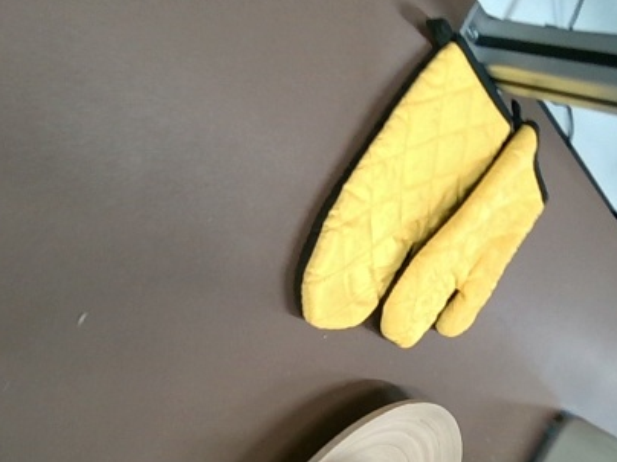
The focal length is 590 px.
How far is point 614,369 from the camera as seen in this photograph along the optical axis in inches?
39.35

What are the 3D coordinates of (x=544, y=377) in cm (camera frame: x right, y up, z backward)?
(33.5, -20.8, -79.6)

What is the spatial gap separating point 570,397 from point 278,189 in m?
0.729

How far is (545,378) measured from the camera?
0.800 metres

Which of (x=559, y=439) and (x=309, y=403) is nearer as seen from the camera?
(x=309, y=403)

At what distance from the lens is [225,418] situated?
427 millimetres

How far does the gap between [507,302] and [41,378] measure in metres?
0.487

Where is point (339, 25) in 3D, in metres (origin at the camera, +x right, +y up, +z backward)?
(0.021, 0.129, -0.385)

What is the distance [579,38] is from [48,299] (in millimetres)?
368

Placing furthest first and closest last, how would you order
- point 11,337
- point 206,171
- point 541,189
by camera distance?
point 541,189 → point 206,171 → point 11,337

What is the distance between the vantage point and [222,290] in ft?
1.281

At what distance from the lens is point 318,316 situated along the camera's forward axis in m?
0.429

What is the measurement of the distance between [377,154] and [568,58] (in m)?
0.145

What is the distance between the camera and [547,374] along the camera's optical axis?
800 mm

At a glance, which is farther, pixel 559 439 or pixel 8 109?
pixel 559 439

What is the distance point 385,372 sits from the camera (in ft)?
1.762

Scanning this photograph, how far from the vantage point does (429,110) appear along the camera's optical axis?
0.430m

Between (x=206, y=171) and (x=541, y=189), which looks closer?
(x=206, y=171)

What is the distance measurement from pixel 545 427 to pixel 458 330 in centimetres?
43.4

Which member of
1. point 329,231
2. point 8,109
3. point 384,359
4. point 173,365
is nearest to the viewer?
point 8,109

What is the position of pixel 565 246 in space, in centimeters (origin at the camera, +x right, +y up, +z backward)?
(31.6, -1.8, -70.1)

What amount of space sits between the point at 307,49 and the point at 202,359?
0.688 ft

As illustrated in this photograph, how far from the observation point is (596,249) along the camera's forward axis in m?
0.763
